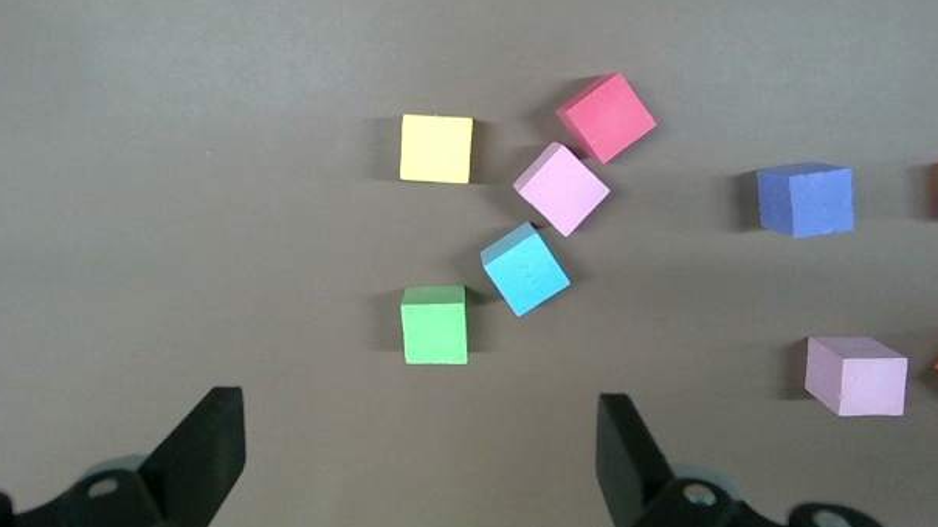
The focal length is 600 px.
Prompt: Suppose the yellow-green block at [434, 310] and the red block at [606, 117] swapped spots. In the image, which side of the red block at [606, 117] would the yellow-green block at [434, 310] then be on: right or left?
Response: right

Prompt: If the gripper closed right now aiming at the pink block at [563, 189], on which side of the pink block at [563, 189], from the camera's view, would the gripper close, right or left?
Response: left

